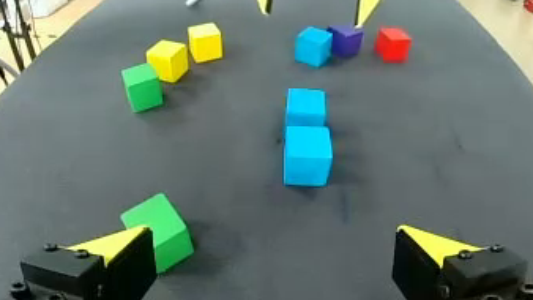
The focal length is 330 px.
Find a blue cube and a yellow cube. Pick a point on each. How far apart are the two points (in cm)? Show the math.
Blue cube: pixel (309, 142), depth ≈ 22.4 cm
Yellow cube: pixel (169, 56), depth ≈ 30.3 cm
Gap in the image plane ≈ 14.8 cm
Depth gap = 30.3 - 22.4 = 7.9 cm
Total distance = √(gap in the image plane² + depth gap²) = √(14.8² + 7.9²) = 16.8 cm
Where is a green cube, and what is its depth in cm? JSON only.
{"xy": [172, 243], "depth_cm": 16.4}
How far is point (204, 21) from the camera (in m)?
0.433
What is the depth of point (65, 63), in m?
0.340
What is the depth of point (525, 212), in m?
0.215
